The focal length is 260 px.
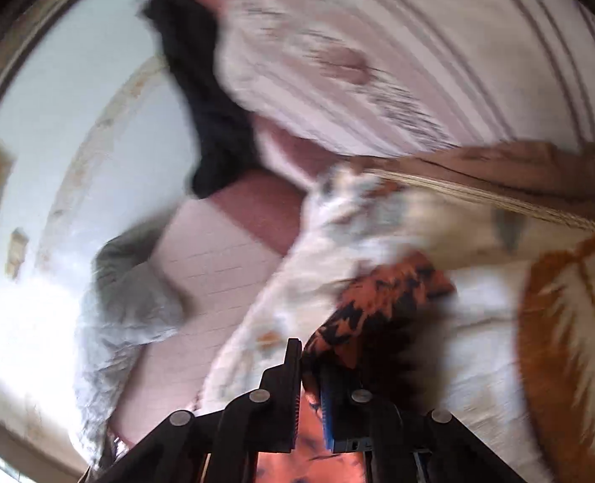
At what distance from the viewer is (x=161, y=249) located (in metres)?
0.487

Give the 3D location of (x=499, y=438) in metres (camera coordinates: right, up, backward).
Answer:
(0.120, -0.110, -0.081)

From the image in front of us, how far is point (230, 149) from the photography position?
0.429 meters

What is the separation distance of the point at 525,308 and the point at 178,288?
0.481m

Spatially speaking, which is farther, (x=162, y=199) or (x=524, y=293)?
(x=162, y=199)

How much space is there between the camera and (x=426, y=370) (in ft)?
0.493

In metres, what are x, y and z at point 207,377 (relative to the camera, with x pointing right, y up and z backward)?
(-0.177, -0.255, -0.425)

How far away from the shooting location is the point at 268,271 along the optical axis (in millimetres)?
452

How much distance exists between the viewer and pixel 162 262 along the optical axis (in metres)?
0.456

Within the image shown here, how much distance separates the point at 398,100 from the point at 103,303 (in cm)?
53.7

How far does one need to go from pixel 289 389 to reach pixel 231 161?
0.427 m

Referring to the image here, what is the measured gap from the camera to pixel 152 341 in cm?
40.2

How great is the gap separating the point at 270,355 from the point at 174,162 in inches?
22.95

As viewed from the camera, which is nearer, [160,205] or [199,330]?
[199,330]

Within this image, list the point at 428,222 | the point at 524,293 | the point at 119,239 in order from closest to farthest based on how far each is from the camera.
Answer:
the point at 524,293 < the point at 428,222 < the point at 119,239

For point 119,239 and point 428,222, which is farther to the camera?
point 119,239

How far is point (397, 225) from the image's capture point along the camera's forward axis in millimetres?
275

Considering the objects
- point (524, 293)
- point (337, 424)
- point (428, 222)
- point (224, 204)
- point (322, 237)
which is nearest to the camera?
point (337, 424)

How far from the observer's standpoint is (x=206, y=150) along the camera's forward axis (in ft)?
1.543

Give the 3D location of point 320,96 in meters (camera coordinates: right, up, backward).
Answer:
(0.024, 0.171, -0.267)

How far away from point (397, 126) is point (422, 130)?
0.030 m

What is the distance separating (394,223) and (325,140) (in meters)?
0.199

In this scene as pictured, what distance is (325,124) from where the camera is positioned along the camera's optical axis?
33.4 centimetres
